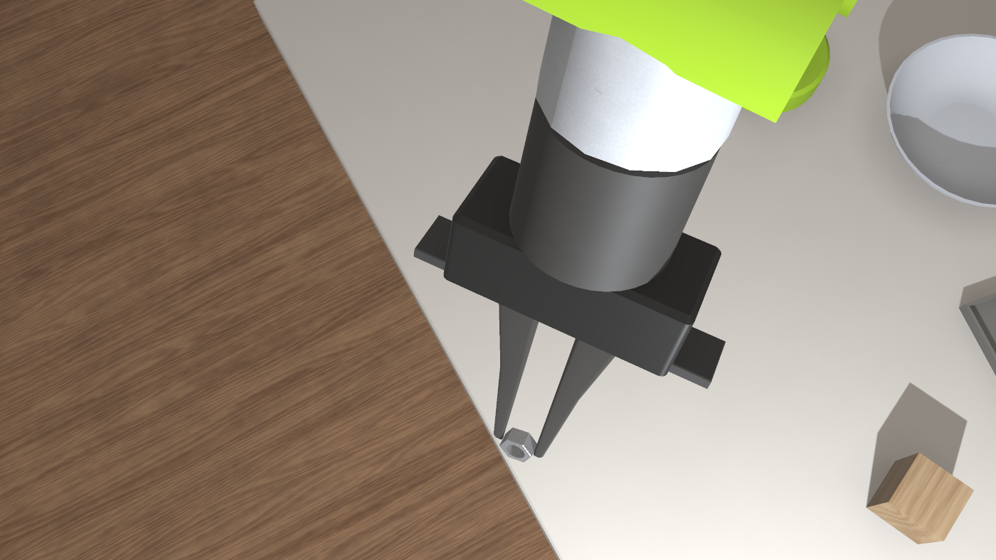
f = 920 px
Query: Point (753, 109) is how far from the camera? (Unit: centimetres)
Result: 25
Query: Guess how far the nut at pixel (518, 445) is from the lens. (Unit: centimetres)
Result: 48
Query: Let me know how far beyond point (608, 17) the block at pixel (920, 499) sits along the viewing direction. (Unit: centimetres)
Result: 50
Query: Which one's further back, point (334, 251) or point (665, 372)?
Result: point (334, 251)
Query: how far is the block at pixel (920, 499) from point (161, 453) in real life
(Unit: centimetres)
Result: 110
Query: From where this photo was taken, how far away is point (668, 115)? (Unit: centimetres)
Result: 27
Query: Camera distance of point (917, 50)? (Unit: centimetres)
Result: 88
